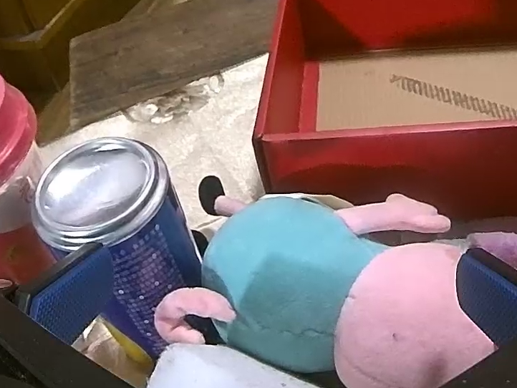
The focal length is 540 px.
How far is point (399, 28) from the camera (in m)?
0.41
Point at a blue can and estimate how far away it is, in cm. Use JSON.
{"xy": [109, 190], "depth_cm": 18.5}
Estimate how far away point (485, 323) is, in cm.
11.7
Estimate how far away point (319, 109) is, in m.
0.38
